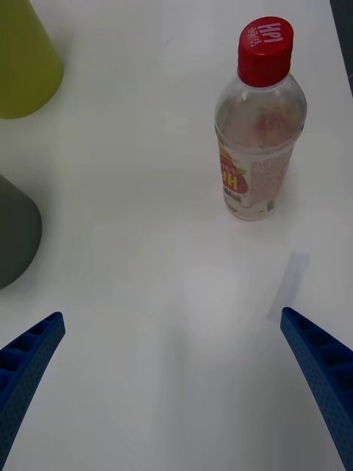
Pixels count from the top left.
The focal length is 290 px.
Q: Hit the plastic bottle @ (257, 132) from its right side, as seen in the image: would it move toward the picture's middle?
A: Yes.
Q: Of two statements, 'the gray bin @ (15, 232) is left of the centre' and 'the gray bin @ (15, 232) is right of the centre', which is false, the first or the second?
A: The second.
